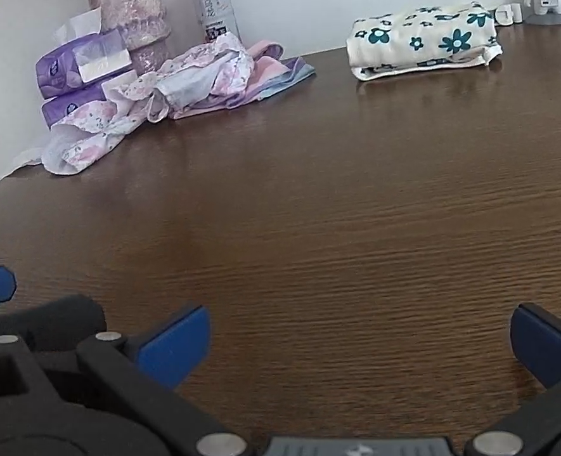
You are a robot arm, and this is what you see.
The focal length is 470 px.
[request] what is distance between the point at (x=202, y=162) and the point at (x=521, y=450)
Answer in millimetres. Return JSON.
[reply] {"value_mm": 385}
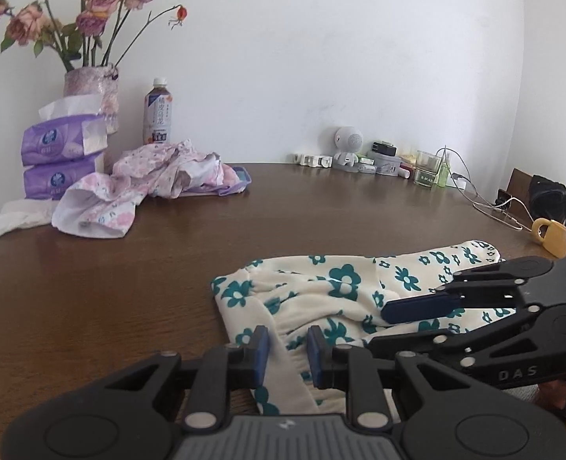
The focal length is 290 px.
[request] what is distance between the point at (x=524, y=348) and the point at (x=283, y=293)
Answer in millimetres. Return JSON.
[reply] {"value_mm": 155}
